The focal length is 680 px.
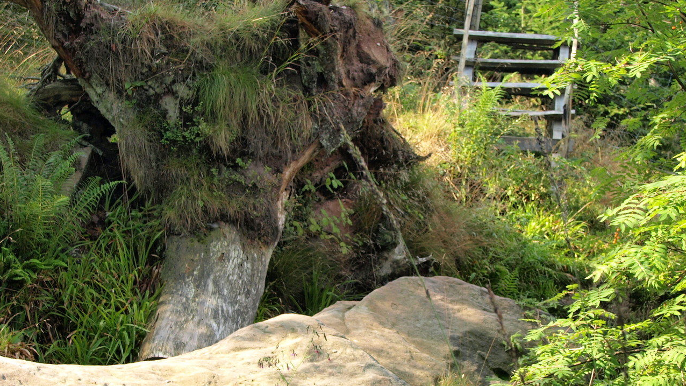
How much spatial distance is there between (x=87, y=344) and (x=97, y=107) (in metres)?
1.76

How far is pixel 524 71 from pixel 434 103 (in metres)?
2.54

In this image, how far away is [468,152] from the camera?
775cm

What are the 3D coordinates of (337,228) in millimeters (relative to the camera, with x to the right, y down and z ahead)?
(-40, 284, 5422)

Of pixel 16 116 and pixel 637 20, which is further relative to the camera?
pixel 16 116

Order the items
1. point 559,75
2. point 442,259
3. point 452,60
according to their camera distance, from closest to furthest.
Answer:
point 559,75, point 442,259, point 452,60

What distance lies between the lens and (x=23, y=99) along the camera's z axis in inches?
197

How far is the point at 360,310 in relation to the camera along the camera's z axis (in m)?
3.93

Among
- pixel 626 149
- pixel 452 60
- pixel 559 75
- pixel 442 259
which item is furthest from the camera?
pixel 452 60

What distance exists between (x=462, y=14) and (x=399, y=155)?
715 centimetres

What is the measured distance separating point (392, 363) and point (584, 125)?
346 inches

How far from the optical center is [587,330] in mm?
2766

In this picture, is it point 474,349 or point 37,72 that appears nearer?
point 474,349

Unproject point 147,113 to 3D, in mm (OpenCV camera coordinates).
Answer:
(-1332, -538, 4682)

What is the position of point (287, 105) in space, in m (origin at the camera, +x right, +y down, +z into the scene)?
(-0.39, -0.61, 4.84)

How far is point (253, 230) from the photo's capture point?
4.62m

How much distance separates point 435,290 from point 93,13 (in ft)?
9.72

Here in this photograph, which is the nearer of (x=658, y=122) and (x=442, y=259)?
(x=658, y=122)

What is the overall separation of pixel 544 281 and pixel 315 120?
2.58m

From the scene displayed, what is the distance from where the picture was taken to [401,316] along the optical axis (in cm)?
399

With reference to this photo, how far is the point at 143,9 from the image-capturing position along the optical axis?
4722 mm

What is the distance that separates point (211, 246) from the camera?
4419 mm

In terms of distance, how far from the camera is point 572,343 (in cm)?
384
